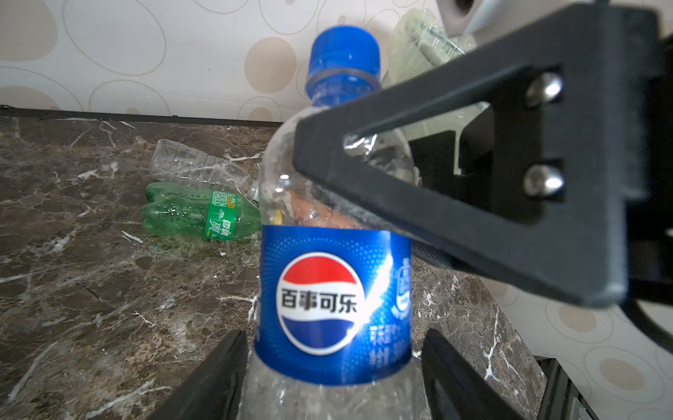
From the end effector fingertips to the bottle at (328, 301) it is 3.7 cm.
